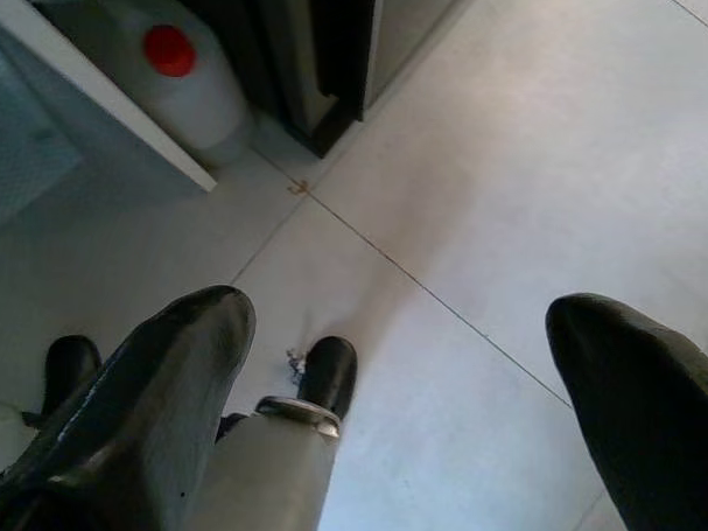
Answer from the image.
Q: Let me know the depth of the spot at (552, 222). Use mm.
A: 667mm
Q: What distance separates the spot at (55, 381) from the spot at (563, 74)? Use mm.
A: 838mm
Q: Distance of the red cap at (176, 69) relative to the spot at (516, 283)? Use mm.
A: 500mm
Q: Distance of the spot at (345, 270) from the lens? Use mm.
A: 660mm
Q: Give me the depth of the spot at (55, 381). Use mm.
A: 622mm
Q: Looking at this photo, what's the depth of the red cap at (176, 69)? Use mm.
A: 435mm
